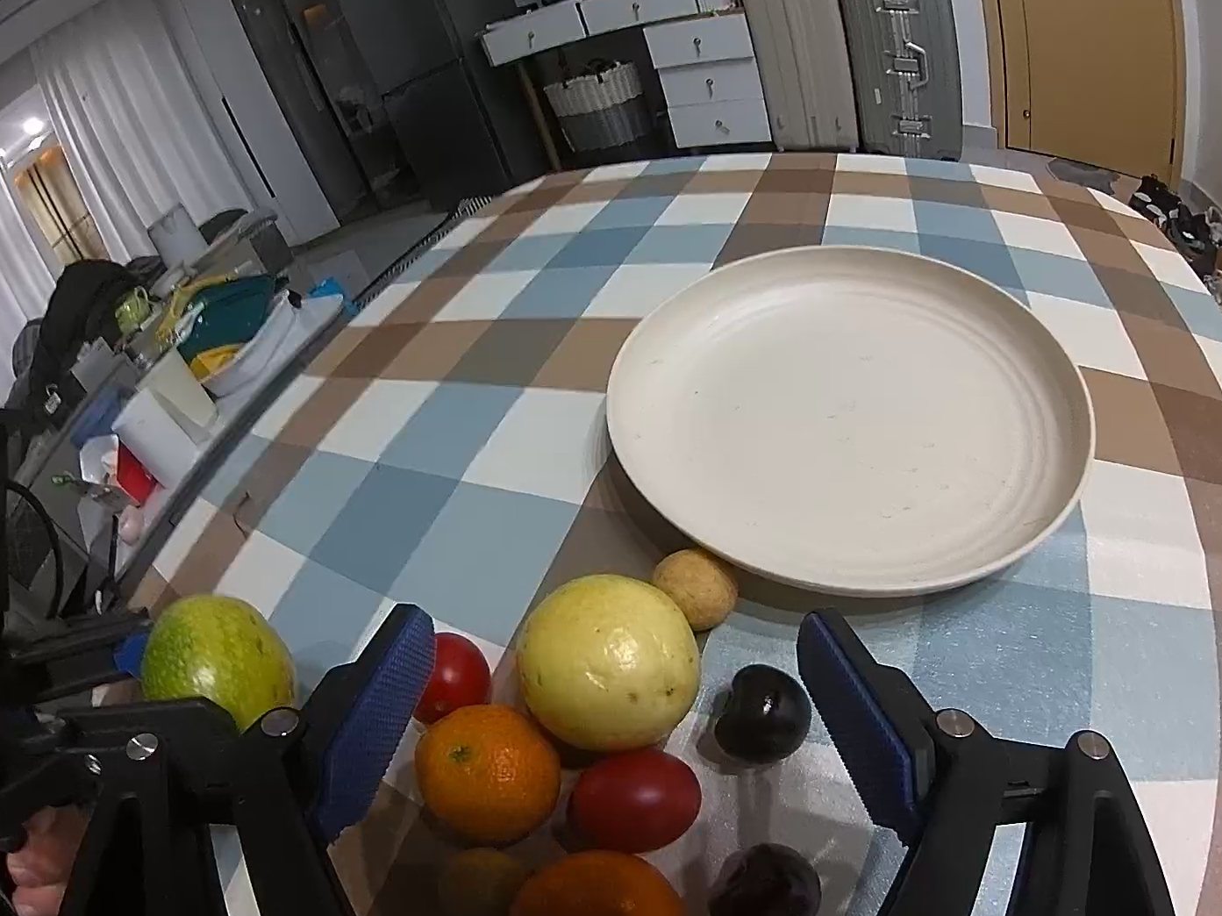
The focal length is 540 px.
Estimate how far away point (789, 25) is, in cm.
124.1
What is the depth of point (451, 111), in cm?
189.2
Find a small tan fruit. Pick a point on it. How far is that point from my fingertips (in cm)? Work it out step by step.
Where the fingertips would meet: pixel (619, 623), depth ≈ 12.9 cm
Small tan fruit: pixel (696, 587), depth ≈ 15.9 cm
Forward = object depth − fingertip depth = 15.9 − 12.9 = 3.0 cm
Right of the fingertips ≈ 2.3 cm
Down from the fingertips ≈ -0.3 cm
Total distance = √(forward² + right² + down²) = √(3.0² + 2.3² + (-0.3)²) = 3.8 cm
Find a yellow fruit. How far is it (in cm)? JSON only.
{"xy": [608, 661], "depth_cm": 13.0}
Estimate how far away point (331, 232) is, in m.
2.902
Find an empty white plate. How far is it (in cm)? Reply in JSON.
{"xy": [845, 411], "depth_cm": 21.3}
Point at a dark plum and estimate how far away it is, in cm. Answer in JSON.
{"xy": [761, 714], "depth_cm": 12.9}
